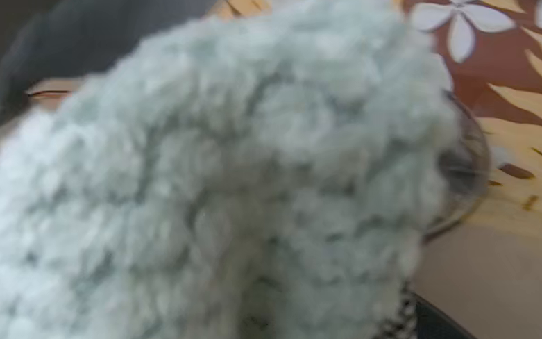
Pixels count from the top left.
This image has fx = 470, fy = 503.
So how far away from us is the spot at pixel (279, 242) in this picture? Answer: 6.8 cm.
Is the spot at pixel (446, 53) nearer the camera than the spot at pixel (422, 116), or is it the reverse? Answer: The spot at pixel (422, 116) is nearer.
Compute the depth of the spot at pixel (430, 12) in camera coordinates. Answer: 58.0 cm or so.
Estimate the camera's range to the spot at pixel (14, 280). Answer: Depth: 5.2 cm.
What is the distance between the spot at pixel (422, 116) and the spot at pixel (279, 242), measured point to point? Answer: I get 2.3 cm.
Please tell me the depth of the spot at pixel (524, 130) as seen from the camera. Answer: I'd say 57.9 cm.
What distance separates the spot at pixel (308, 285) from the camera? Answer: Its depth is about 7.2 cm.
